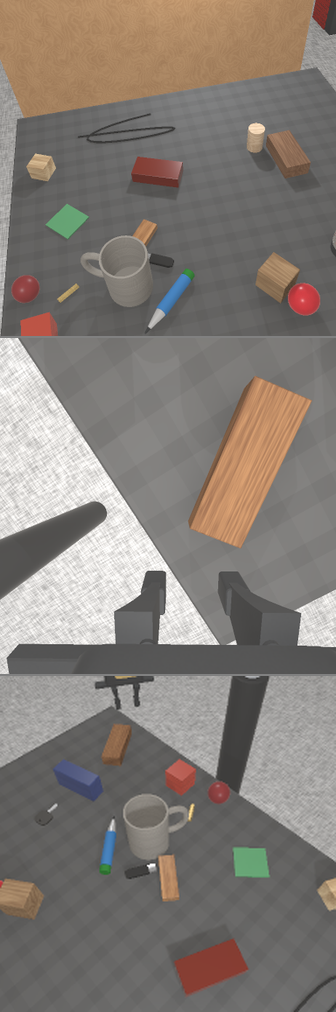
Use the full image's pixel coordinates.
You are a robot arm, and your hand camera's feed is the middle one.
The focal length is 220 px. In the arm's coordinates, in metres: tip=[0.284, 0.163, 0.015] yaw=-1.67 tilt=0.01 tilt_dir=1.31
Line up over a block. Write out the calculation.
Block: at (247, 461)
Where the gripper would land: (187, 546)
Gap right in the picture: about 0.035 m
Gap up in the picture: about 0.064 m
Picture right, in the arm's axes = (cos(yaw), sin(yaw)) = (cos(-1.67), sin(-1.67)) = (-0.099, -0.995)
Picture up, in the arm's axes = (-sin(yaw), cos(yaw)) = (0.995, -0.099)
Move = gap right * picture right + gap up * picture up = 0.035 * (-0.099, -0.995) + 0.064 * (0.995, -0.099) = (0.060, -0.041) m
Goal = tip + move = (0.284, 0.163) + (0.060, -0.041) = (0.344, 0.122) m
Length of the move = sqrt(0.060^2 + (-0.041)^2) = 0.073 m
Already lined up (within 0.02 m)? 0.073 >= 0.02, so no
